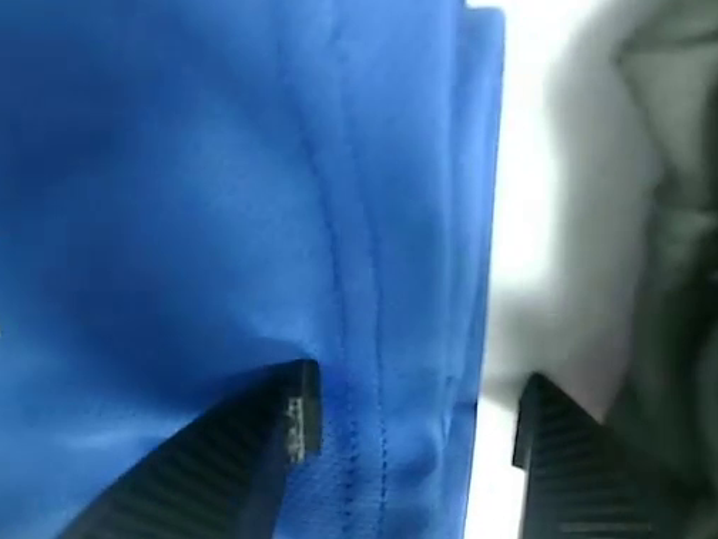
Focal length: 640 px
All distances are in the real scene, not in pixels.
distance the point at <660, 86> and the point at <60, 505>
About 0.130 metres.

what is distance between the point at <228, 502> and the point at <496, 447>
About 0.057 metres.

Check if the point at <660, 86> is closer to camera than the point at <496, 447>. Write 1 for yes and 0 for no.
1

